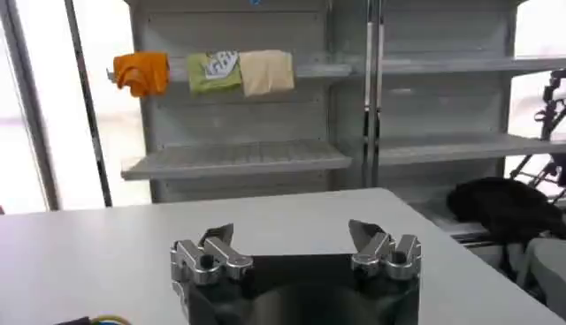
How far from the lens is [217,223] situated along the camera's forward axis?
1.696 feet

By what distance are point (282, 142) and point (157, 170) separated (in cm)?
62.0

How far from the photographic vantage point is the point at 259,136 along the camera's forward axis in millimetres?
1516

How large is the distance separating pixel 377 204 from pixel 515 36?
5.388 ft

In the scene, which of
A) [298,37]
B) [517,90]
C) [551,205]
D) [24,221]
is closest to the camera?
[24,221]

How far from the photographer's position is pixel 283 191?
155.0cm

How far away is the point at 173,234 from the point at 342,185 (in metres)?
0.996

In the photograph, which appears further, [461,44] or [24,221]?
[461,44]

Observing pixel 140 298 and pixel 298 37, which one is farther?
pixel 298 37

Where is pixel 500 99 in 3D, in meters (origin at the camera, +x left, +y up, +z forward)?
(-1.187, 0.380, 1.604)

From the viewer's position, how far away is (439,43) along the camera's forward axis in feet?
5.018

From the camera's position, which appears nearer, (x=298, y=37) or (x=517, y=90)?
(x=298, y=37)

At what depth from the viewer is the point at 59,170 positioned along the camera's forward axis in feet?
5.566

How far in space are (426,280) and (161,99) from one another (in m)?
1.408

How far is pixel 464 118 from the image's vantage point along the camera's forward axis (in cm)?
160.8

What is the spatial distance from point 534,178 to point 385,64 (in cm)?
131.1

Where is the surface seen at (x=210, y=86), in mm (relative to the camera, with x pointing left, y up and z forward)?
(274, 297, 1059)

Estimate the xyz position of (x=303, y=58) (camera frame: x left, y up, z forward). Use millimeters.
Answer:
(-87, 550, 1472)

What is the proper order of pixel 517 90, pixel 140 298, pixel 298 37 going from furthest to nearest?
pixel 517 90
pixel 298 37
pixel 140 298

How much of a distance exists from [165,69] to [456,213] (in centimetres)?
146.7

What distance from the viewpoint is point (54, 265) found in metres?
0.408

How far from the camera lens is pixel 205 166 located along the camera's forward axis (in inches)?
45.27

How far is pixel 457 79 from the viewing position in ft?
5.082
